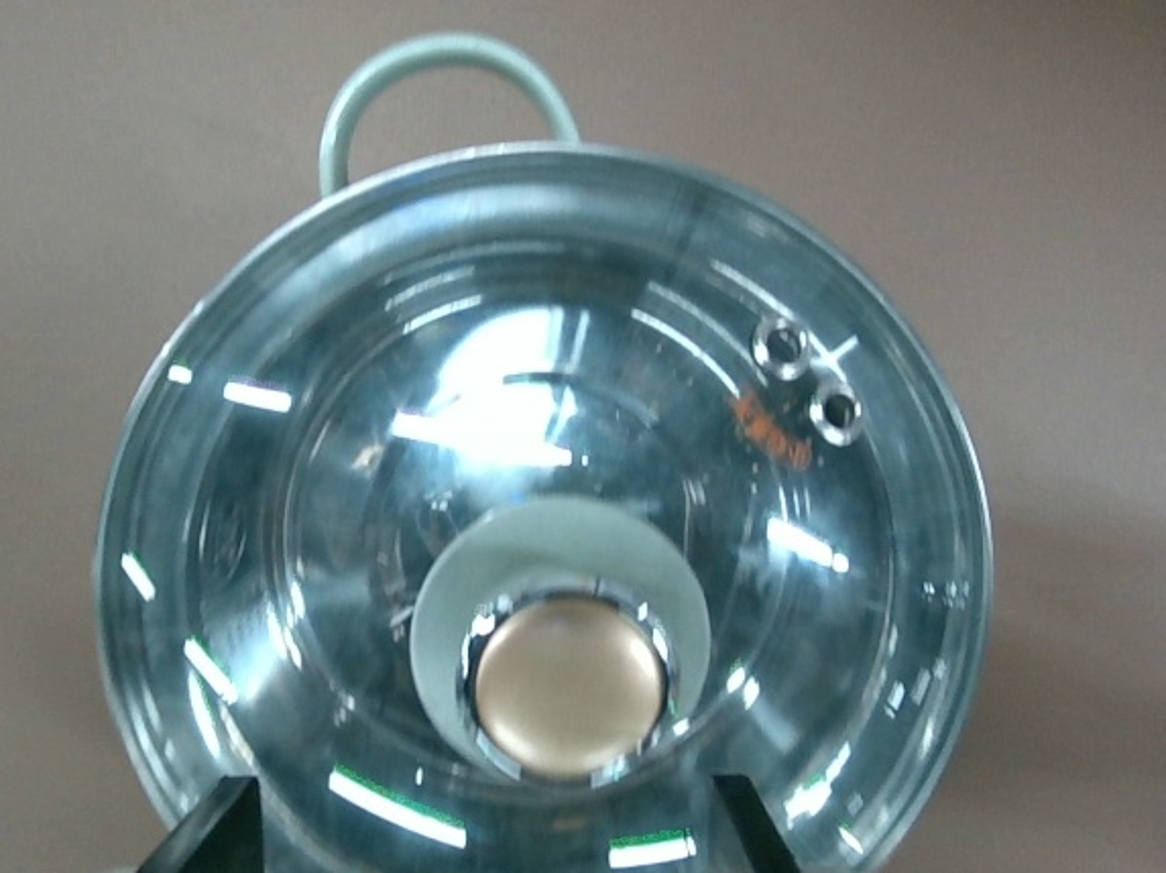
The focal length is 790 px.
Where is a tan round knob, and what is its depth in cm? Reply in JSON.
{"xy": [564, 686], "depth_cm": 14.9}
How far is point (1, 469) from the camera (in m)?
0.34
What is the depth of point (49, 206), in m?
0.32
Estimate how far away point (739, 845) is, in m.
0.13
